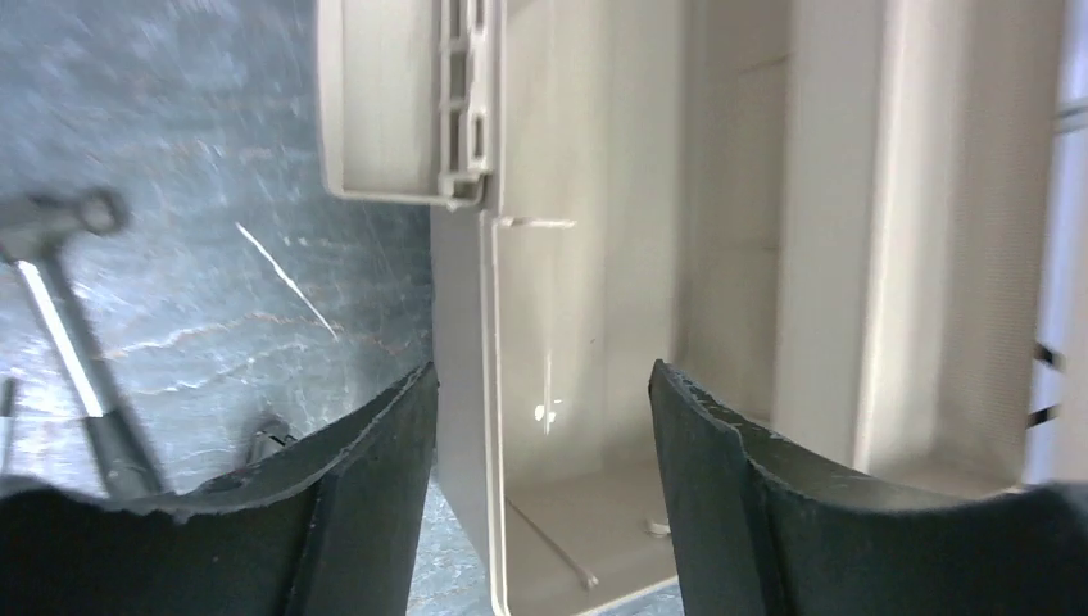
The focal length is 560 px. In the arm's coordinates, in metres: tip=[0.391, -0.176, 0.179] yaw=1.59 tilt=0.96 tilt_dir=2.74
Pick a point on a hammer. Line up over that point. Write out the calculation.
Hammer: pixel (39, 221)
Where the gripper would land: (390, 335)
Error right in the picture: about -0.134 m
Error up in the picture: about 0.050 m
Picture right, in the arm's axes = (cos(yaw), sin(yaw)) = (cos(1.59), sin(1.59)) = (-0.019, 1.000)
Picture up, in the arm's axes = (-sin(yaw), cos(yaw)) = (-1.000, -0.019)
Move = error right * picture right + error up * picture up = -0.134 * (-0.019, 1.000) + 0.050 * (-1.000, -0.019) = (-0.047, -0.135) m
Target = tip + move = (0.391, -0.176) + (-0.047, -0.135) = (0.344, -0.311) m
Length of the move = sqrt((-0.047)^2 + (-0.135)^2) = 0.143 m
Lined up before moving (within 0.02 m)? 0.143 >= 0.02, so no
